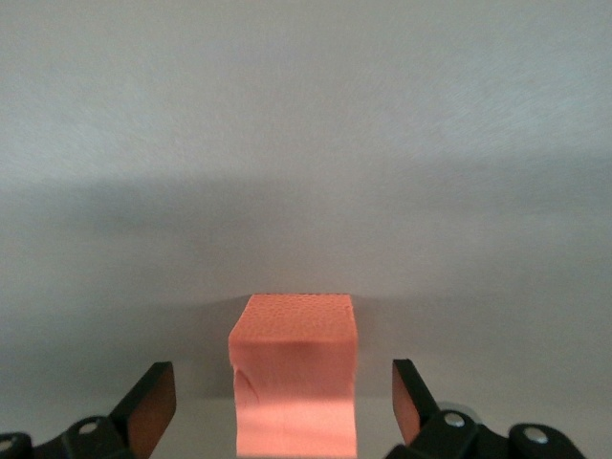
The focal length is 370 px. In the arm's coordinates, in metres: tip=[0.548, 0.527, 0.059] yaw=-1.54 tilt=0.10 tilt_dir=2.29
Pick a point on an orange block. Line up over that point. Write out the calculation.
Orange block: pixel (295, 383)
Spot straight below the gripper: (284, 365)
Gap right in the image ~ 0.005 m
Gap up in the image ~ -0.009 m
Image right, in the arm's axes = (cos(yaw), sin(yaw)) = (cos(-1.54), sin(-1.54)) = (0.031, -1.000)
Image up, in the arm's axes = (-sin(yaw), cos(yaw)) = (1.000, 0.031)
Move = gap right * image right + gap up * image up = 0.005 * (0.031, -1.000) + (-0.009) * (1.000, 0.031) = (-0.009, -0.005) m
New position = tip + move = (0.548, 0.527) + (-0.009, -0.005) = (0.539, 0.522) m
Length of the move = sqrt((-0.009)**2 + (-0.005)**2) = 0.010 m
Lined up before moving (within 0.02 m)? 0.010 < 0.02, so yes
